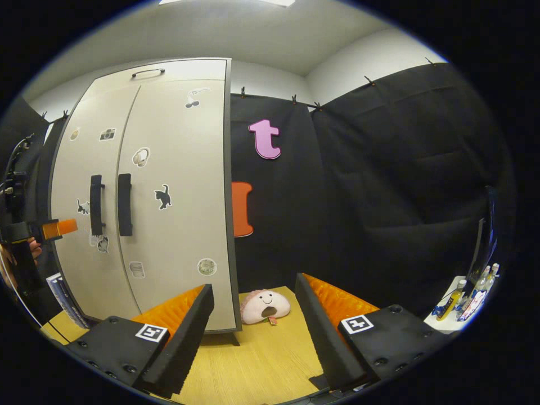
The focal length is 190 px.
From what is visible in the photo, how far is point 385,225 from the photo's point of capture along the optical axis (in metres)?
0.852

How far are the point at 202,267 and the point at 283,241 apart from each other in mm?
737

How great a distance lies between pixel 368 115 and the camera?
32.33 inches

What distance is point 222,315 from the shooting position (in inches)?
15.68

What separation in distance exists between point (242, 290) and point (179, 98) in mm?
1164

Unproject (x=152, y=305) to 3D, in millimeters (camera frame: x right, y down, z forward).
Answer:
(-287, 299, 310)

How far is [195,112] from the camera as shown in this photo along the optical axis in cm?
38.2

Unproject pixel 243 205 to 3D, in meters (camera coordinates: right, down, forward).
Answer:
(-0.146, 0.019, 0.985)

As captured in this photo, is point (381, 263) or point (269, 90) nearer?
point (381, 263)

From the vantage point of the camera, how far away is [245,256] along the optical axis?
1001 millimetres

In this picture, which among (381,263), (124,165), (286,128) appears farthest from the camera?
(286,128)

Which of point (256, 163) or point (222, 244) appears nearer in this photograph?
point (222, 244)

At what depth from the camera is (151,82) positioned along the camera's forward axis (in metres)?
0.334

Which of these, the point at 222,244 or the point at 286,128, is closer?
the point at 222,244

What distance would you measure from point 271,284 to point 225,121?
3.502 ft

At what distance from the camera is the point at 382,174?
0.857 metres

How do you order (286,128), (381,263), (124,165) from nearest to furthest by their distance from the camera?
1. (124,165)
2. (381,263)
3. (286,128)

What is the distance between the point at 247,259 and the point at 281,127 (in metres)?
0.959

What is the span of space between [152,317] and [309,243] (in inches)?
43.77

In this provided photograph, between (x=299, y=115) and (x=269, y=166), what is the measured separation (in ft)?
1.751

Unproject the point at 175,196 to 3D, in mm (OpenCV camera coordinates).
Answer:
(-207, -17, 356)

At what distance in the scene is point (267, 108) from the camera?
1.076 metres

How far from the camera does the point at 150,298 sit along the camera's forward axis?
31.1cm
